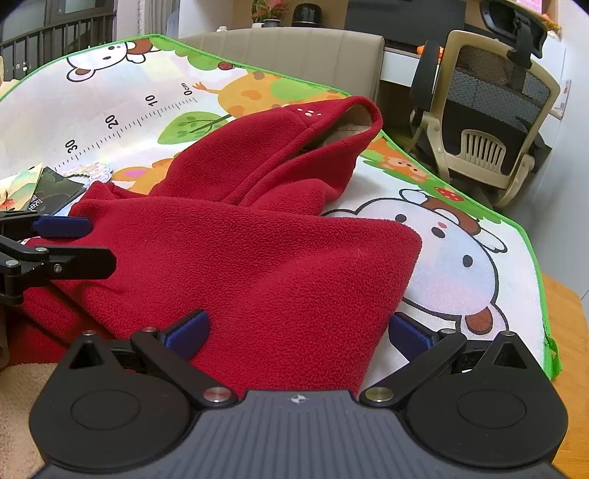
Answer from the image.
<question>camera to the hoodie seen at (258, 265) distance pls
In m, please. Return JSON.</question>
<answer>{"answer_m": 0.160}</answer>
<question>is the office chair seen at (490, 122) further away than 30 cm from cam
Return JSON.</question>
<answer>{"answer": true}</answer>
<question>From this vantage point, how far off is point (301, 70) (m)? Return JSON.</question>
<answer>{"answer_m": 1.156}</answer>
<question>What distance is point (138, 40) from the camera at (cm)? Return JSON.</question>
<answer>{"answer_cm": 47.2}</answer>
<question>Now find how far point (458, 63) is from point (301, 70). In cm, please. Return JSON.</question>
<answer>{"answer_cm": 79.0}</answer>
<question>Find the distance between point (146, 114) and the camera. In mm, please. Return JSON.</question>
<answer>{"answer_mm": 461}</answer>
